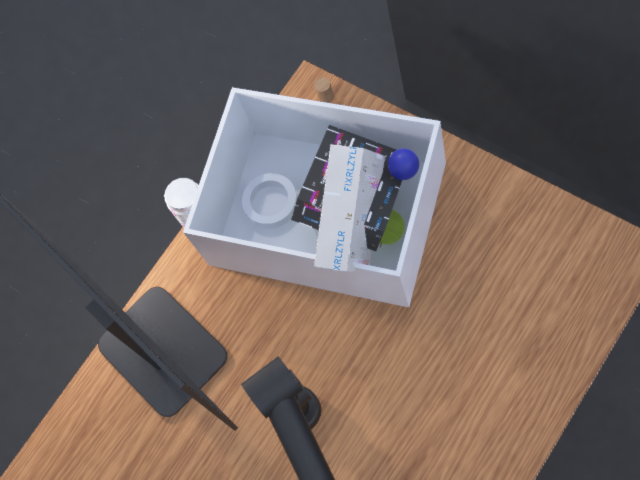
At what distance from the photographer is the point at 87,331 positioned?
2.658 meters

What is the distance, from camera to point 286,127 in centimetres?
198.1

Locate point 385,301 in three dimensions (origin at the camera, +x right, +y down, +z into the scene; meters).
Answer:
(0.121, 0.113, 1.864)

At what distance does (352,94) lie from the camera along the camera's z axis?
2047 mm

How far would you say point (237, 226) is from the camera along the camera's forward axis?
77.88 inches

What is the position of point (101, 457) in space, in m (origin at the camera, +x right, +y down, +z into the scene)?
(-0.401, 0.399, 1.855)

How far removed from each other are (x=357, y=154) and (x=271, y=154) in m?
0.382

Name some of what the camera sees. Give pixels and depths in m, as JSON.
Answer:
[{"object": "ball", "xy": [403, 164], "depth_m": 1.787}, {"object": "cylinder", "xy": [324, 90], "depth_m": 2.006}]

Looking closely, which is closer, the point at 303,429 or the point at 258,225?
the point at 303,429

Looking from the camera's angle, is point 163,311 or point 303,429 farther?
point 163,311

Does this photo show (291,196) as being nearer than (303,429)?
No

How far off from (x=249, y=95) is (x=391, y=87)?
0.949 meters

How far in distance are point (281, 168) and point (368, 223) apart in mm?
322

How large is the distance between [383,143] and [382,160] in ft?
0.391

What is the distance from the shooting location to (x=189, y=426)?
1.848m

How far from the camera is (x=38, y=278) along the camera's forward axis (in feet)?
8.994

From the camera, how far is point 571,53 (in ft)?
6.751

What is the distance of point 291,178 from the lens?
6.551 feet
